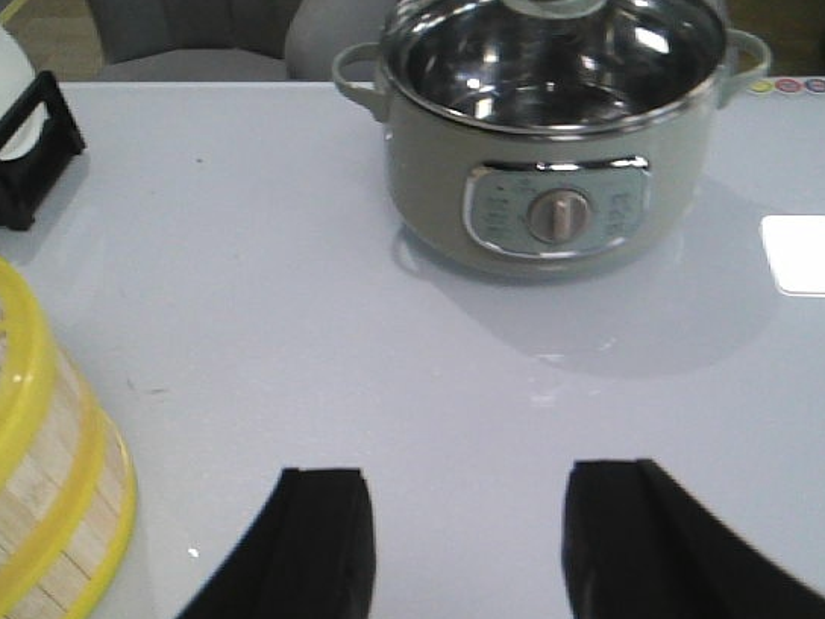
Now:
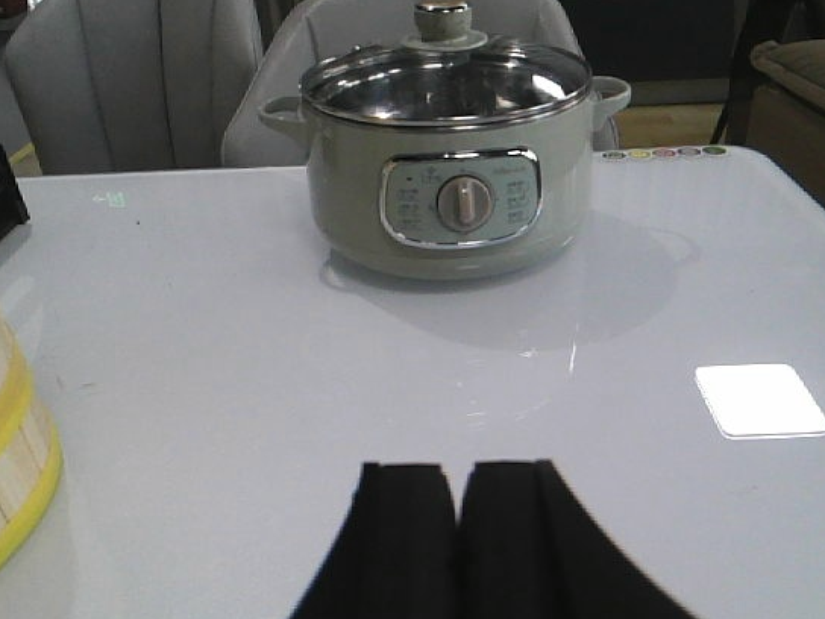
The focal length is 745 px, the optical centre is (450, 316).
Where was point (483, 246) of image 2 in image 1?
[574, 256]
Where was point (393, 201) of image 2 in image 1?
[479, 208]
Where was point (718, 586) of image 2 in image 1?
out of view
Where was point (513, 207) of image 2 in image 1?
[614, 218]
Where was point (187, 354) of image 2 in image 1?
[256, 354]
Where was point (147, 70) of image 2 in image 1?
out of view
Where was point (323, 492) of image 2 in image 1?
[396, 558]
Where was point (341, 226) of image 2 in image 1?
[419, 214]
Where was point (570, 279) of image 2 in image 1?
[667, 280]
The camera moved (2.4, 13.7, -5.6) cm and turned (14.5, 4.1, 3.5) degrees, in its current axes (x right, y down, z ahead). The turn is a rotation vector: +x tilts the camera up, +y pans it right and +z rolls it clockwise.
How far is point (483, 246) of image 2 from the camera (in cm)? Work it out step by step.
Match in image 1: (574, 256)
Lens distortion: small
Corrected for the turn = (574, 256) rotated by (-14.5, -4.1, -3.5) degrees = (522, 440)
Shift in y = 440 − 246 = 194 px
Pixels from centre = 440 − 316 = 124 px
Depth = (focal length × move down − pixels from centre × move ahead) / shift = (745 × 13.7 − 124 × (-5.6)) / 194 = (10206.5 − (-694.4)) / 194 = 10900.9 / 194 = 56.2 cm
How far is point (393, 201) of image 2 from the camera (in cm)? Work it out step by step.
Match in image 1: (479, 208)
Lens distortion: small
Corrected for the turn = (479, 208) rotated by (-14.5, -4.1, -3.5) degrees = (425, 398)
Shift in y = 398 − 201 = 197 px
Pixels from centre = 398 − 316 = 82 px
Depth = (focal length × move down − pixels from centre × move ahead) / shift = (745 × 13.7 − 82 × (-5.6)) / 197 = (10206.5 − (-459.2)) / 197 = 10665.7 / 197 = 54.1 cm
